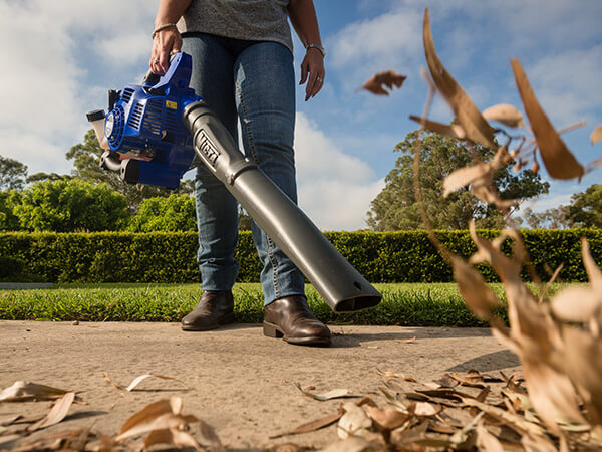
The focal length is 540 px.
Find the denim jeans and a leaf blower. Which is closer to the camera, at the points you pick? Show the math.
Denim jeans: pixel (264, 142), depth ≈ 158.5 cm
Leaf blower: pixel (198, 135), depth ≈ 132.8 cm
Depths: 132.8 < 158.5
Answer: leaf blower
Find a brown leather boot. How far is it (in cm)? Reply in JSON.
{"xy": [294, 322], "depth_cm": 143.2}
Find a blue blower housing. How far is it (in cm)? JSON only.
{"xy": [152, 128], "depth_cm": 150.5}
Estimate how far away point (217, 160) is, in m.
1.246
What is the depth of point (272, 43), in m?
1.677
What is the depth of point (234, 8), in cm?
168.7
